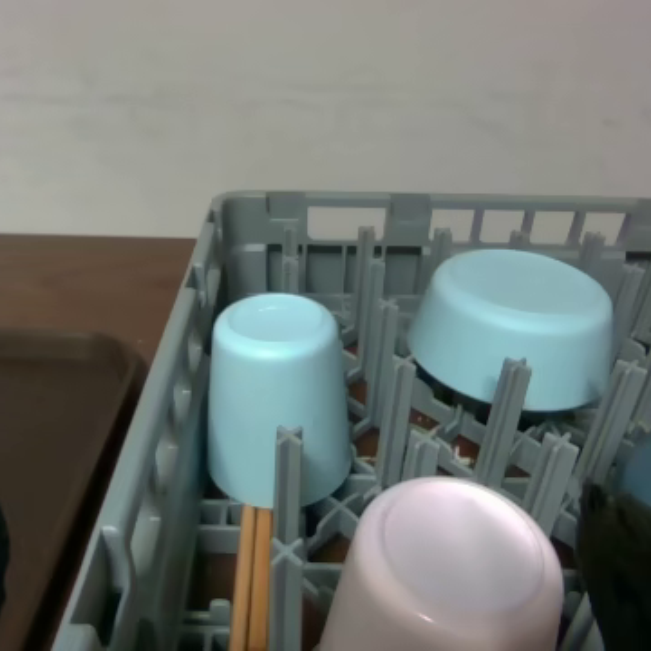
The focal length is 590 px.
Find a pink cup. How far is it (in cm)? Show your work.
Position in the image: (456, 561)
Edge pixels: (344, 564), (559, 564)
Apparent span = 559 - 344 = 215 px
Physical span ≈ 5.9 cm
Distance = focal length · physical span / apparent span = 590 · 5.9 / 215 = 16.2 cm
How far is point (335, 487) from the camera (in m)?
0.286
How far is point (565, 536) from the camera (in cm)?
27.1
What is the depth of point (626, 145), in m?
0.546
